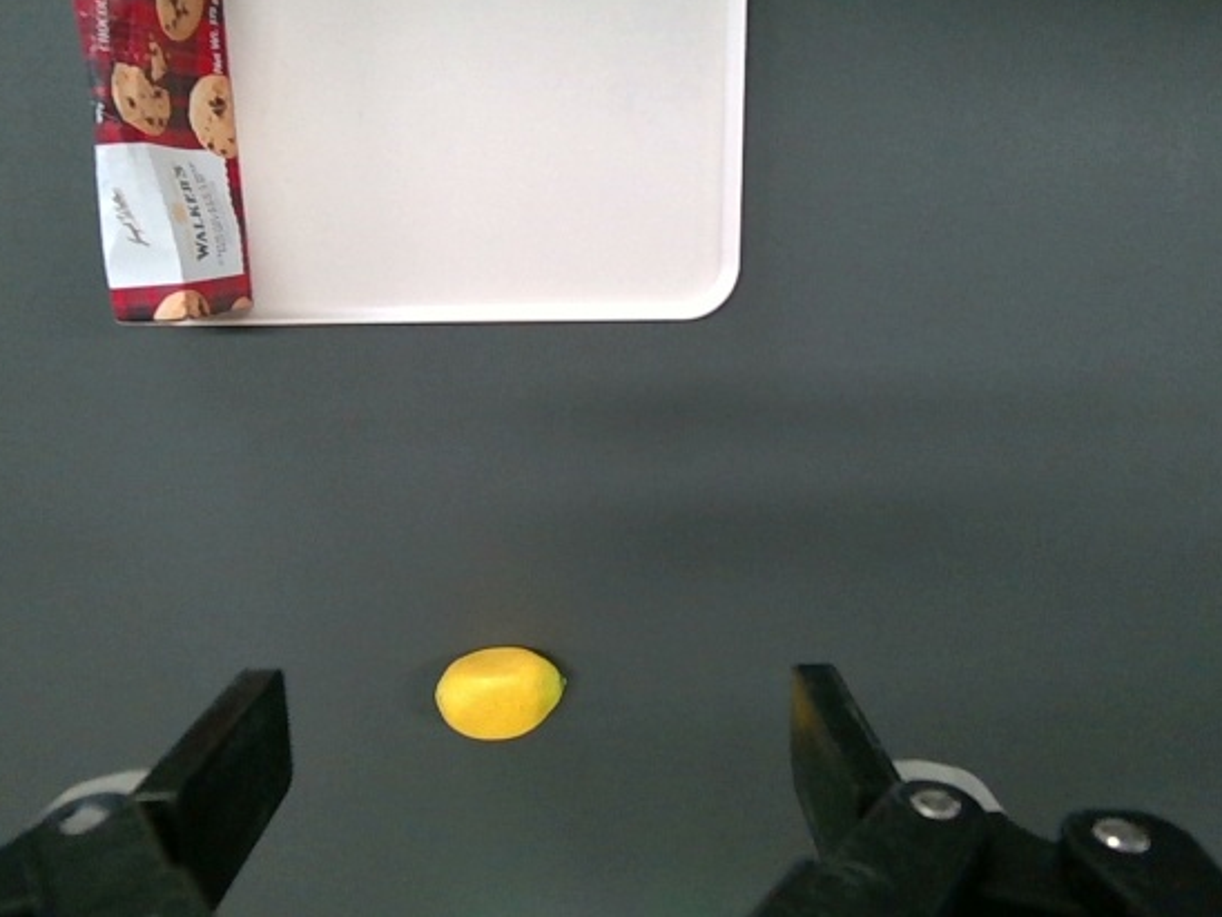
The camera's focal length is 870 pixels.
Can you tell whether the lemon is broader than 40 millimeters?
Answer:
Yes
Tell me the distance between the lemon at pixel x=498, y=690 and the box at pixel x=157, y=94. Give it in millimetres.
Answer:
406
